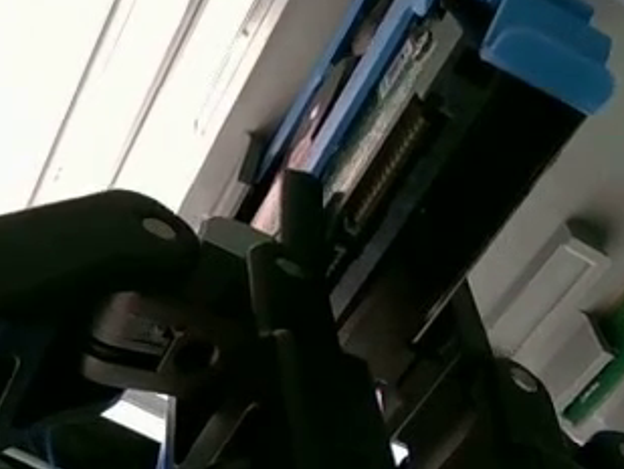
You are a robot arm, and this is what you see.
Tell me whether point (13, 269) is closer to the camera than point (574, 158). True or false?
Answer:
true
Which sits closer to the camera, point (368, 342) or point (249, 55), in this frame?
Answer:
point (368, 342)
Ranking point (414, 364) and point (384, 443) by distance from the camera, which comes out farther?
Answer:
point (414, 364)
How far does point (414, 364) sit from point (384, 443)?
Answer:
49 mm
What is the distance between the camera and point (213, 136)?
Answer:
271 mm
